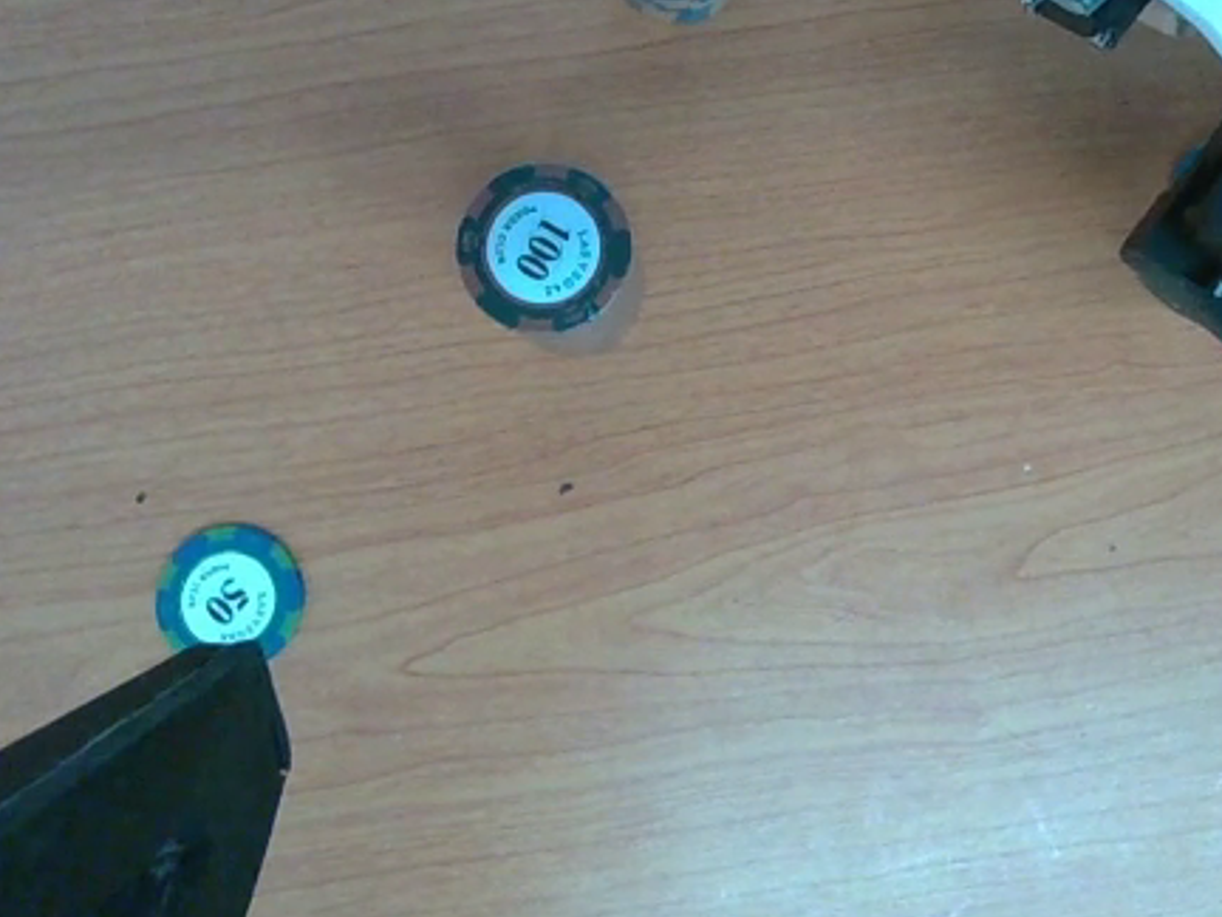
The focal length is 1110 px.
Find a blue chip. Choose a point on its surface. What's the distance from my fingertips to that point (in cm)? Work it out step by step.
Where the fingertips would meet: pixel (787, 713), depth ≈ 9.5 cm
Blue chip: pixel (233, 584), depth ≈ 30.3 cm
Ahead = object depth − fingertip depth = 30.3 − 9.5 = 20.8 cm
Right of the fingertips ≈ -15.1 cm
Down from the fingertips ≈ 4.0 cm
Distance = √(ahead² + right² + down²) = √(20.8² + (-15.1)² + 4.0²) = 26.0 cm
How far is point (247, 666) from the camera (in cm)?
9.1
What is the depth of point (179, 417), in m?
0.31
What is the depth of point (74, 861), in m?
0.07
